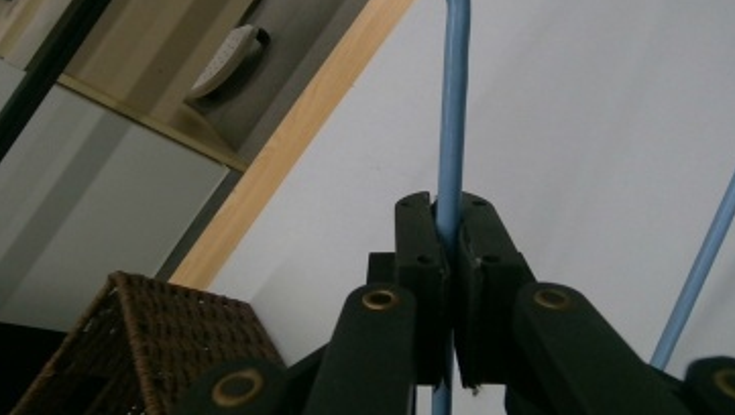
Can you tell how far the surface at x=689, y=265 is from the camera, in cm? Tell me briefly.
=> The distance between the lens and the surface at x=689, y=265 is 21.6 cm.
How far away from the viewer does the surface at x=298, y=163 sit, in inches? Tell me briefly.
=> Measured from the camera, the surface at x=298, y=163 is 17.3 in away.
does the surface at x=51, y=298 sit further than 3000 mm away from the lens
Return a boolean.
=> false
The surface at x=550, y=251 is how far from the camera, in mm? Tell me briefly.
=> The surface at x=550, y=251 has a depth from the camera of 262 mm.
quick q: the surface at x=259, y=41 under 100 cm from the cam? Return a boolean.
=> false
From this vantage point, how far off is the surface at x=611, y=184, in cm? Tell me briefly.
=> The surface at x=611, y=184 sits 25.3 cm from the camera.
